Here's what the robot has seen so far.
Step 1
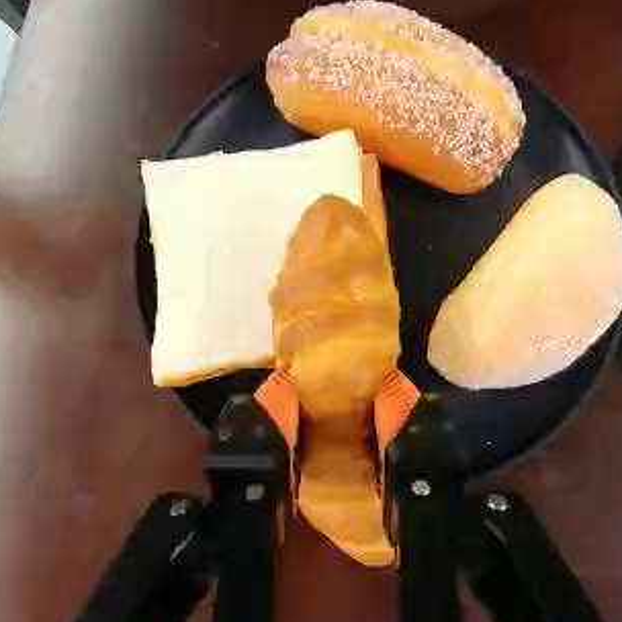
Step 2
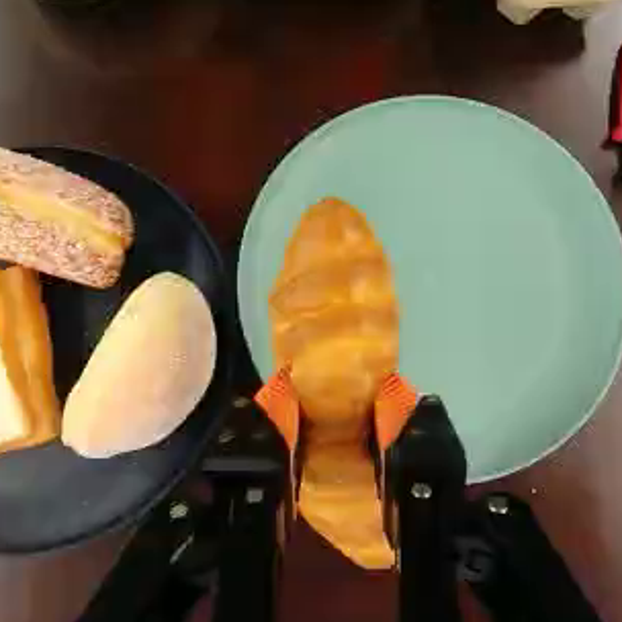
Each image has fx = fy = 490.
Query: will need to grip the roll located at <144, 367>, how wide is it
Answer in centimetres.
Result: 6.5cm
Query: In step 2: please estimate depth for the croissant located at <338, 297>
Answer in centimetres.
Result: 17.1cm
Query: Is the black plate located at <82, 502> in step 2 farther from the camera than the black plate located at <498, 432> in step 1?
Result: yes
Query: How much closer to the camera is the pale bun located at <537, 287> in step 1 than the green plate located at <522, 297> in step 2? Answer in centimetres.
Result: 12.7cm
